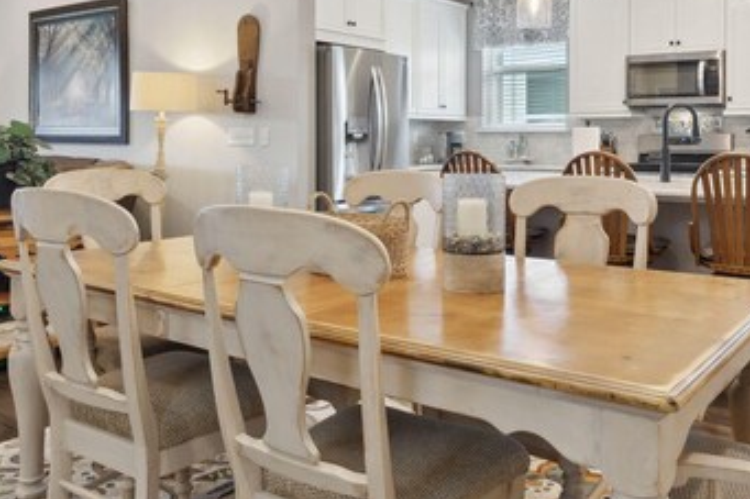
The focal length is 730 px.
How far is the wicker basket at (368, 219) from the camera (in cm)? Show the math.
Opposite edges: (314, 210), (411, 210)
Physical span ≈ 24.4 cm
Span in the image = 411 - 314 = 97 px
Depth = focal length * physical span / span in the image = 730 * 24.4 / 97 = 183.6 cm
